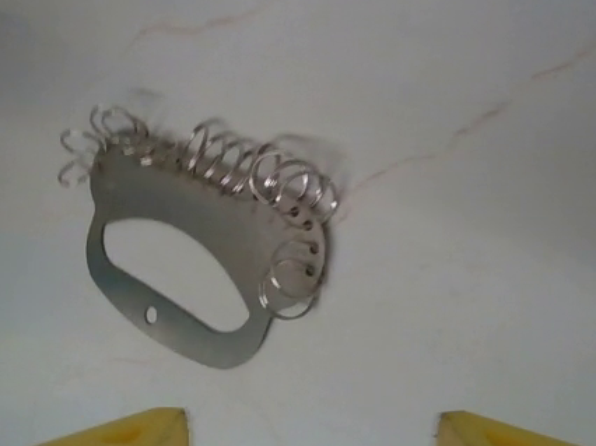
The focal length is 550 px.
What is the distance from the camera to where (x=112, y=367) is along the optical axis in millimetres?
261

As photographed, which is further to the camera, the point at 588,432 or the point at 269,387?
the point at 269,387

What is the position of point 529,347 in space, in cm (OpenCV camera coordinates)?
(7.0, 3.8, 16.4)

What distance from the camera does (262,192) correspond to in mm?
228

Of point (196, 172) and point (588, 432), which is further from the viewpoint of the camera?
point (196, 172)

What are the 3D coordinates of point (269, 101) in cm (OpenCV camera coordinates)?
(-1.2, -5.1, 23.4)

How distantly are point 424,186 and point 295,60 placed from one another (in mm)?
81

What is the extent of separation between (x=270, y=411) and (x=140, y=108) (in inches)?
6.39

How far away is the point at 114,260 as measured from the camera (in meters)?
0.272

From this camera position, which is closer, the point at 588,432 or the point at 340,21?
the point at 588,432

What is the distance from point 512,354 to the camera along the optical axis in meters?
0.166

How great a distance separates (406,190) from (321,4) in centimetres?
9.0

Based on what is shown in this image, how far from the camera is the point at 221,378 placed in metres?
0.225

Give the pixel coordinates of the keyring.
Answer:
(231, 232)

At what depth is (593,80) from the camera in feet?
0.546

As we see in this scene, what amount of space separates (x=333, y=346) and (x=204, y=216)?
0.084 m

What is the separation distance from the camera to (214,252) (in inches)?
9.33

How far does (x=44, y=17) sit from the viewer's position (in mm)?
340
